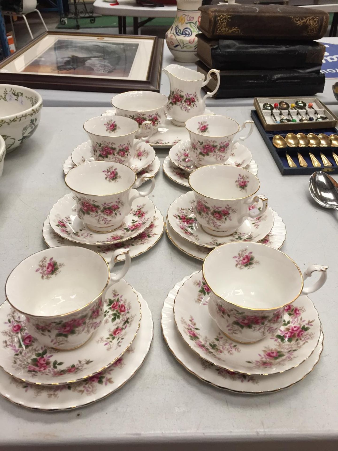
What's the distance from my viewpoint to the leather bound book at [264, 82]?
35.9 inches.
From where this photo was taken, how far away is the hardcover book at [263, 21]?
34.2 inches.
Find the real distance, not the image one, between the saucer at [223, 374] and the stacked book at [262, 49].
24.7 inches.
